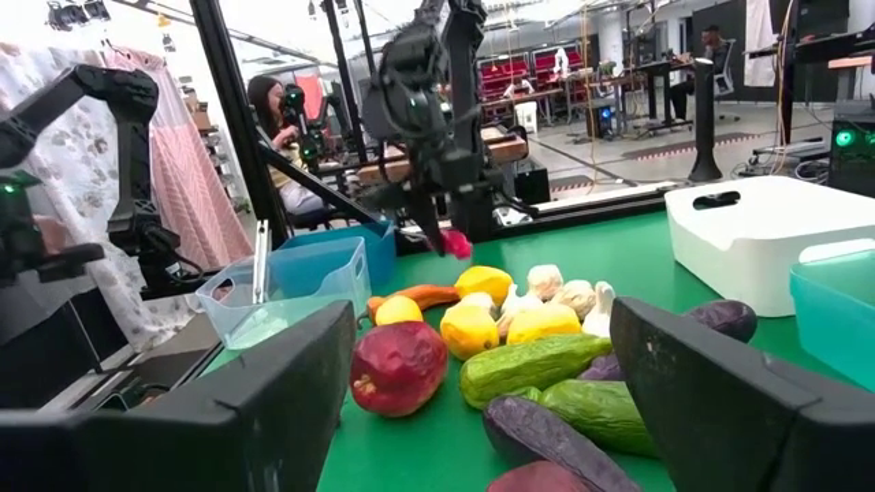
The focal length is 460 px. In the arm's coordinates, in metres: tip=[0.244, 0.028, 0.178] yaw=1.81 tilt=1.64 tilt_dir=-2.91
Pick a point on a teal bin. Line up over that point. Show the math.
Teal bin: pixel (837, 346)
Going straight down, the gripper lands: below the image
Error right in the image ≈ 0.248 m
Error up in the image ≈ 0.192 m
Image right, in the arm's axes = (cos(yaw), sin(yaw)) = (cos(1.81), sin(1.81)) = (-0.237, 0.972)
Image up, in the arm's axes = (-sin(yaw), cos(yaw)) = (-0.972, -0.237)
Move = error right × image right + error up × image up = 0.248 × (-0.237, 0.972) + 0.192 × (-0.972, -0.237) = (-0.245, 0.196) m
New position = tip + move = (0.244, 0.028) + (-0.245, 0.196) = (-0.001, 0.224) m
Distance to move = √((-0.245)² + 0.196²) = 0.314 m
Lined up before moving (within 0.02 m)? 0.314 ≥ 0.02, so no
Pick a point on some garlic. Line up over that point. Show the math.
Garlic: pixel (576, 294)
Going straight down, the gripper lands: below the image
Error right in the image ≈ 0.103 m
Error up in the image ≈ 0.342 m
Image right, in the arm's axes = (cos(yaw), sin(yaw)) = (cos(1.81), sin(1.81)) = (-0.237, 0.972)
Image up, in the arm's axes = (-sin(yaw), cos(yaw)) = (-0.972, -0.237)
Move = error right × image right + error up × image up = 0.103 × (-0.237, 0.972) + 0.342 × (-0.972, -0.237) = (-0.357, 0.019) m
New position = tip + move = (0.244, 0.028) + (-0.357, 0.019) = (-0.113, 0.047) m
Distance to move = √((-0.357)² + 0.019²) = 0.358 m
Lined up before moving (within 0.02 m)? 0.358 ≥ 0.02, so no
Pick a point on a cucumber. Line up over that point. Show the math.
Cucumber: pixel (544, 361)
Going straight down, the gripper lands: below the image
Error right in the image ≈ 0.044 m
Error up in the image ≈ 0.218 m
Image right, in the arm's axes = (cos(yaw), sin(yaw)) = (cos(1.81), sin(1.81)) = (-0.237, 0.972)
Image up, in the arm's axes = (-sin(yaw), cos(yaw)) = (-0.972, -0.237)
Move = error right × image right + error up × image up = 0.044 × (-0.237, 0.972) + 0.218 × (-0.972, -0.237) = (-0.222, -0.009) m
New position = tip + move = (0.244, 0.028) + (-0.222, -0.009) = (0.022, 0.019) m
Distance to move = √((-0.222)² + (-0.009)²) = 0.222 m
Lined up before moving (within 0.02 m)? 0.222 ≥ 0.02, so no
